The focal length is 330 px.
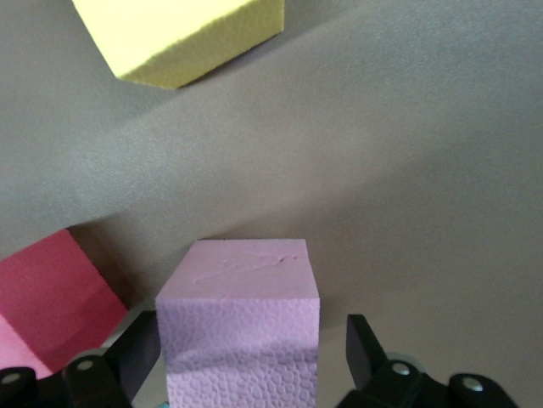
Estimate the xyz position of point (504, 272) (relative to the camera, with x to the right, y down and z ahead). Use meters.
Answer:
(0.127, 0.036, 0.180)

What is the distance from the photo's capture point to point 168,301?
0.120 meters

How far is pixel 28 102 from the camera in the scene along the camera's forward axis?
0.539 feet

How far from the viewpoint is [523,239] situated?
0.572 feet

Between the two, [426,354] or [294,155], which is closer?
[294,155]

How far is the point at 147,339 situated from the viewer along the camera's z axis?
137 millimetres

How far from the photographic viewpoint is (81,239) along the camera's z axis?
0.183 meters

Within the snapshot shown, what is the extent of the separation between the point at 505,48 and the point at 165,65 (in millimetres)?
151

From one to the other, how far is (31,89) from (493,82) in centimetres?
22.5

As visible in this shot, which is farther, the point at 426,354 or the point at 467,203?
the point at 426,354

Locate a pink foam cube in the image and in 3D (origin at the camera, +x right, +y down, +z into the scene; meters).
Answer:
(242, 328), at (-0.012, 0.045, 0.122)

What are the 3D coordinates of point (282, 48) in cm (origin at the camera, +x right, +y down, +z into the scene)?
(0.4, -7.5, 15.4)

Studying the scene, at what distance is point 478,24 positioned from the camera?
0.148 meters

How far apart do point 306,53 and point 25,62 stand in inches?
5.38

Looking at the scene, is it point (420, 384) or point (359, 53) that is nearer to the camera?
point (420, 384)

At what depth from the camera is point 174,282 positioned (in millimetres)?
132

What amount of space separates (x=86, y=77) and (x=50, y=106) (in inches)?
0.98

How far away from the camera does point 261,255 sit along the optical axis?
157mm
